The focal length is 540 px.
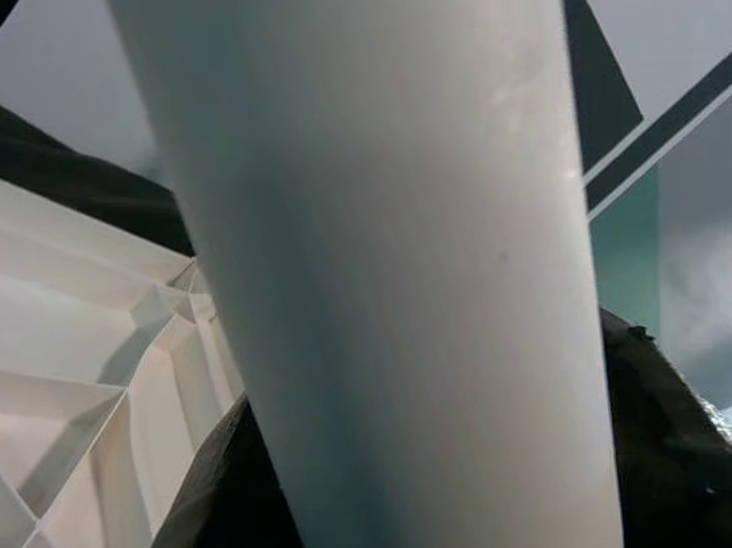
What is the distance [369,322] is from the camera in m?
0.050

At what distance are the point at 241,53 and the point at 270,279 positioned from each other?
0.066ft

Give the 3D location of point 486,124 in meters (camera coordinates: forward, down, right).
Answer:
(0.046, -0.013, 0.010)

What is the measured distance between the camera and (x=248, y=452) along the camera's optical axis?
6.6 centimetres

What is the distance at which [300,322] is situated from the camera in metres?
0.052

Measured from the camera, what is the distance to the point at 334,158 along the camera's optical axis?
0.045m

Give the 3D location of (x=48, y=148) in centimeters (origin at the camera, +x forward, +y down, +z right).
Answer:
(53.8, -12.4, -31.2)

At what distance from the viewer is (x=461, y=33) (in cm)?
4.3

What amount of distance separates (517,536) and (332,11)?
2.02 inches

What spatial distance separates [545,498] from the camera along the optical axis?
0.174ft

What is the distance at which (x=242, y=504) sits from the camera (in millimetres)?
62

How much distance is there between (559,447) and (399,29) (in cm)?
4.2

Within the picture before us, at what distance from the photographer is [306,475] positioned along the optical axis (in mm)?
57

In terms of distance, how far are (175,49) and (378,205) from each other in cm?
2.2

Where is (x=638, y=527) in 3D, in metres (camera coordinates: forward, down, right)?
(0.060, 0.029, 0.031)

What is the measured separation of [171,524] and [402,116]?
0.053 m

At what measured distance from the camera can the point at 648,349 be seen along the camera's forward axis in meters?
0.069
